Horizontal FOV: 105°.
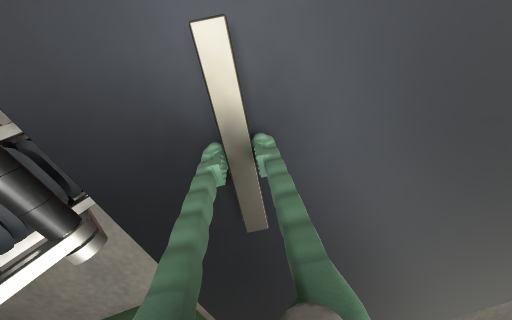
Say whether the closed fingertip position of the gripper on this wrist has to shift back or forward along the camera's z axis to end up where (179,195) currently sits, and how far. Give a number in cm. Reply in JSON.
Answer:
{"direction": "forward", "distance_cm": 2.1}

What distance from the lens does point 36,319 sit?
146.1 cm

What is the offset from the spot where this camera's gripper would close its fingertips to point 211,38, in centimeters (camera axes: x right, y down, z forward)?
(-1.4, -7.0, -4.9)

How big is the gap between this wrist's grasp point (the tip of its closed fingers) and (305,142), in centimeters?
6.1

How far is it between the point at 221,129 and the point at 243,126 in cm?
1.7

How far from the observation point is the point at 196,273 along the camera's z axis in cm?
7.3

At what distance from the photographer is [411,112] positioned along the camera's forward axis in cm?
17.7

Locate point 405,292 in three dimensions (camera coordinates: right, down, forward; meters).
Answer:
(0.228, 0.202, 0.299)

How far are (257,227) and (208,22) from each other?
0.561ft

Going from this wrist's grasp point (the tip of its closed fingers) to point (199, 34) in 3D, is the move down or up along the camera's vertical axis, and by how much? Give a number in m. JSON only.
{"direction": "up", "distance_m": 0.071}

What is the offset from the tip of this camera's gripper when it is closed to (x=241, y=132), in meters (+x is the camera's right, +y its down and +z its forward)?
(0.003, -0.014, -0.021)

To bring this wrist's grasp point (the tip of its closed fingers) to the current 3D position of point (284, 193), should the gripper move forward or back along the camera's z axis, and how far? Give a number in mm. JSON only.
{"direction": "back", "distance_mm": 77}

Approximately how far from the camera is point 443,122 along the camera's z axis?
0.183 meters

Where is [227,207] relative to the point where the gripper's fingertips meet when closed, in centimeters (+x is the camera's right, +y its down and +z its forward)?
(-1.6, 5.7, 3.2)

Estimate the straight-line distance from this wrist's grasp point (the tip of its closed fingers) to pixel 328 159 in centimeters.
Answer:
8.6

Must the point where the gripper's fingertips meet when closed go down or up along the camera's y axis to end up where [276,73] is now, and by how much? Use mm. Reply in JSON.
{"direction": "up", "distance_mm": 61}

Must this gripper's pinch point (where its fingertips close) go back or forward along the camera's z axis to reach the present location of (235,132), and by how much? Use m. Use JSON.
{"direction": "back", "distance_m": 0.022}

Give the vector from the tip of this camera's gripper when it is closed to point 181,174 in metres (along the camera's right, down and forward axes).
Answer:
(-0.056, 0.021, 0.012)

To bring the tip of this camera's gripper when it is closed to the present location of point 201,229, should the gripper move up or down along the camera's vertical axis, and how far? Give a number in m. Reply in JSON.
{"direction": "down", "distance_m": 0.038}
